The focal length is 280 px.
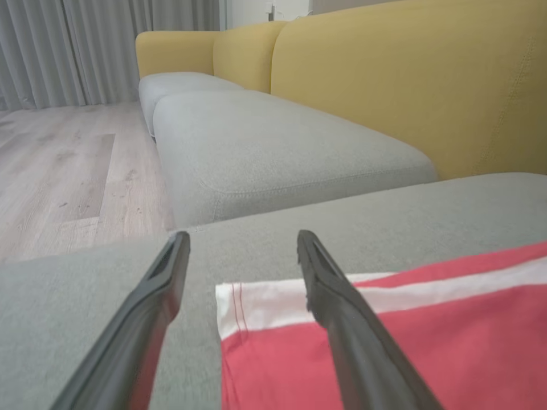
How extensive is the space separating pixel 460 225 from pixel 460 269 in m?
0.12

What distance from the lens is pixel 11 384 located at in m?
0.14

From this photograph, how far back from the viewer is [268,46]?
1.46 meters

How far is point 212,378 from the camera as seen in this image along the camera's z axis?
150mm

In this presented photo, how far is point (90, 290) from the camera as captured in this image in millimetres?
206

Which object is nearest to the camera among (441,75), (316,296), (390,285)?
(316,296)

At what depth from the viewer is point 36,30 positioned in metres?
2.39

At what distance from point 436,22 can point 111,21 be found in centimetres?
313.4

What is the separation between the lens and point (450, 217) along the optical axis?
335 mm

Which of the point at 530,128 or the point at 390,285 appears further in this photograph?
the point at 530,128

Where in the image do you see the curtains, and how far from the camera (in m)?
(20, 52), 2.413 m

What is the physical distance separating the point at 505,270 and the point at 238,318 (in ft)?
0.62

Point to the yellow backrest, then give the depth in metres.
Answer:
(419,73), 0.727 metres

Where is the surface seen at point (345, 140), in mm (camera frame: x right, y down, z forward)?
(160, -144, 654)

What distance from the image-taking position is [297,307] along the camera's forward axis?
0.592 ft

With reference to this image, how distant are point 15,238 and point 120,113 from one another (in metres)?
2.04

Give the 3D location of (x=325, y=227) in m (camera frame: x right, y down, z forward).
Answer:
(0.054, 0.024, 0.305)

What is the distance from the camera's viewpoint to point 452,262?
8.62 inches

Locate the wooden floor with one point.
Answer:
(20,171)

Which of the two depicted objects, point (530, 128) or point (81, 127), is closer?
point (530, 128)
